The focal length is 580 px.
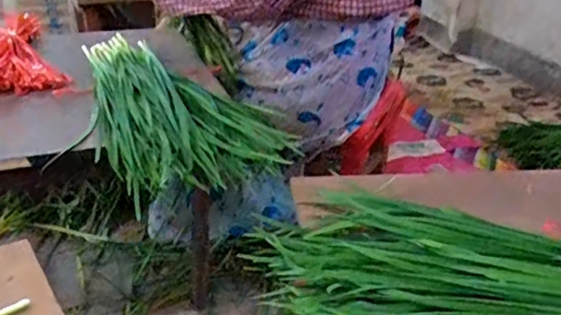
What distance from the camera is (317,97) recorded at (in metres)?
1.173

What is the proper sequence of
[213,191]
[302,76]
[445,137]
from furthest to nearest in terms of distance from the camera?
1. [445,137]
2. [302,76]
3. [213,191]

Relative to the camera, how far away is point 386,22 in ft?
3.760

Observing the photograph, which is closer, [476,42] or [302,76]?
[302,76]

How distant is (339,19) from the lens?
1.103 m

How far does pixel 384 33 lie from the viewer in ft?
3.818

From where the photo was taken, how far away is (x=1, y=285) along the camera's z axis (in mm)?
657

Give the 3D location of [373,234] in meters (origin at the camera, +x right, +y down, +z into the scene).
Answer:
(0.108, 0.090, 0.668)

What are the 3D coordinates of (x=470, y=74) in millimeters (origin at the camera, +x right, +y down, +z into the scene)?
(746, -329, 2261)

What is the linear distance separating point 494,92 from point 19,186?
1596 millimetres

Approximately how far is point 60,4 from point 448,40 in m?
1.666

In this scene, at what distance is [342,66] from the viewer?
115.1 cm

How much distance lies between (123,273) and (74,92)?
0.438 meters

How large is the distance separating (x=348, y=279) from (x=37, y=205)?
39.78 inches

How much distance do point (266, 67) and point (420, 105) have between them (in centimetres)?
112.1

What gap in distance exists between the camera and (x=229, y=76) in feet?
3.925

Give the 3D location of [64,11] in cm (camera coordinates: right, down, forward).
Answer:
(-76.5, -51.8, 203.3)

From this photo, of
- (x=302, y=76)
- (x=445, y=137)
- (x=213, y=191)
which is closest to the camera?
(x=213, y=191)

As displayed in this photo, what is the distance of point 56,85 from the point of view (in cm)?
100.8

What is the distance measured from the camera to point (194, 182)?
0.800 meters

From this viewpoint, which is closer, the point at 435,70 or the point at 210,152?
the point at 210,152

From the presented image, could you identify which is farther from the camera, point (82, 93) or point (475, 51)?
point (475, 51)

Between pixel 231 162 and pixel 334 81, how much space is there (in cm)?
39.4
